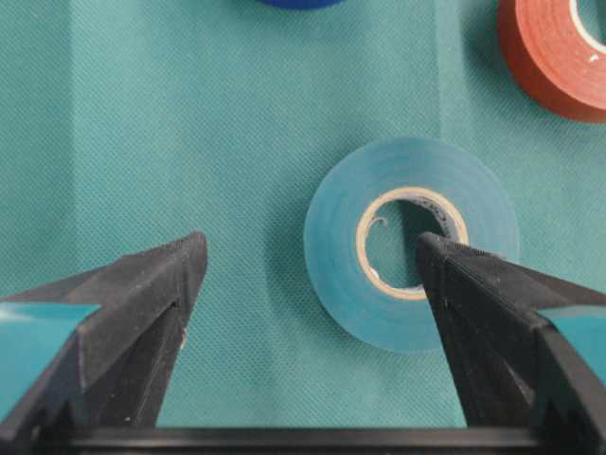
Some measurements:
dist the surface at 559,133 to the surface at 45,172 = 18.3 centimeters
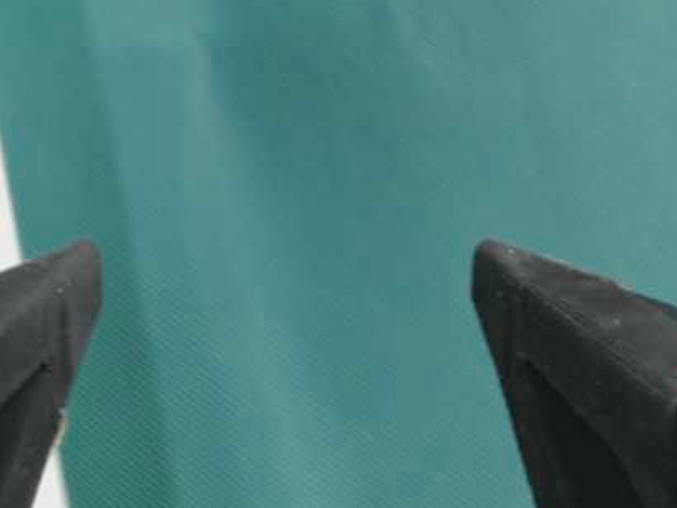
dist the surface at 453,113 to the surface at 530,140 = 1.7 centimeters
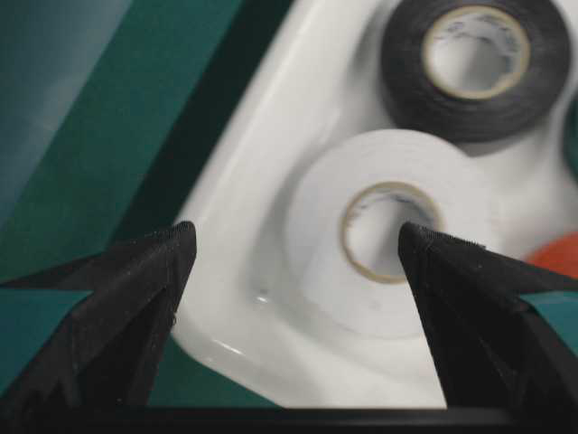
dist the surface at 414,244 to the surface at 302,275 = 6.1 centimeters
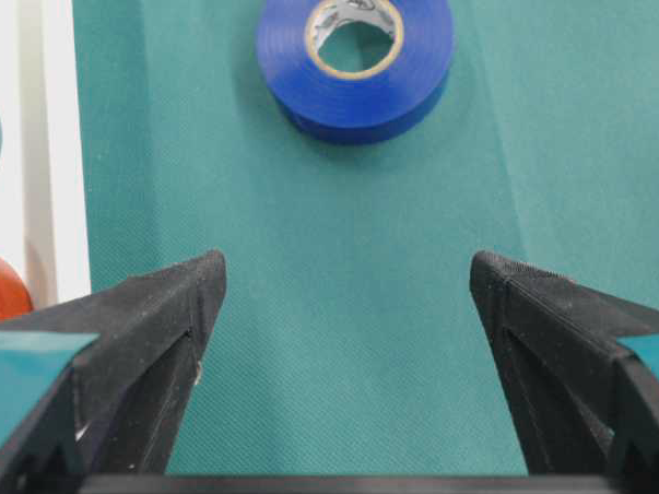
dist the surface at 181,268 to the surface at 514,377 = 7.2 centimeters
